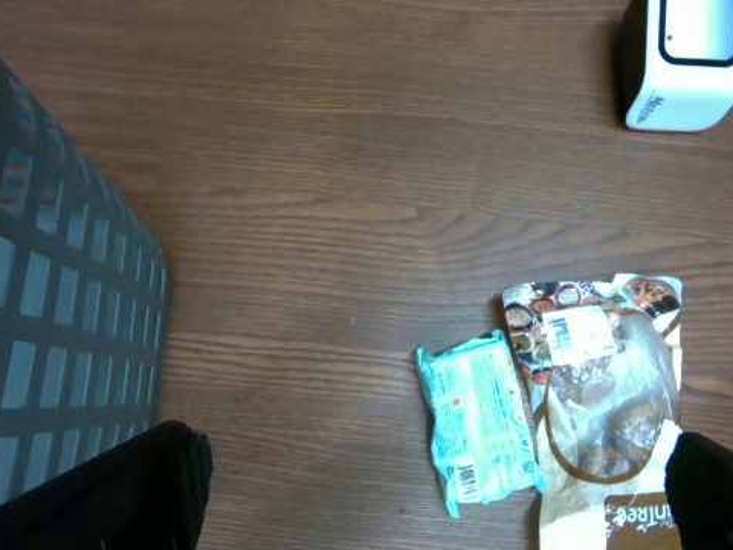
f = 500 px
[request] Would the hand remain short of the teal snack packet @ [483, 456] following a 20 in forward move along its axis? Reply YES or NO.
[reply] NO.
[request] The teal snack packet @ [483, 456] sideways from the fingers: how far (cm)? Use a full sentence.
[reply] The horizontal offset in the image from the tool tip to the teal snack packet @ [483, 456] is 3.7 cm to the right.
